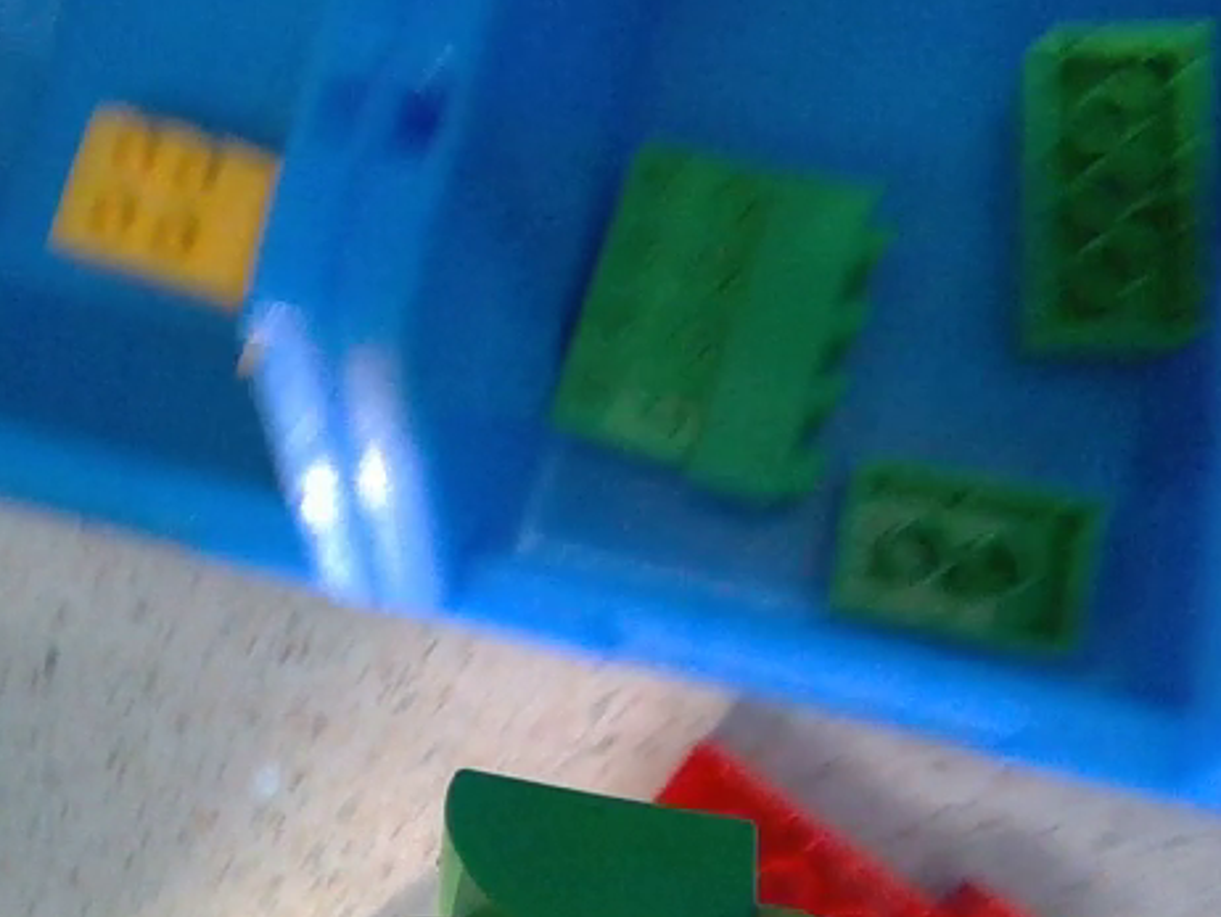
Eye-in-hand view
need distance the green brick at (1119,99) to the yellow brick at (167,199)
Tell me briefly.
Estimated: 206 mm.

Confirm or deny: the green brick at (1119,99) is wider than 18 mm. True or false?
True.

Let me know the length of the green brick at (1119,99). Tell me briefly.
That's around 69 mm.

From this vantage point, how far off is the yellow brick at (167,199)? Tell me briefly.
234 mm, roughly.

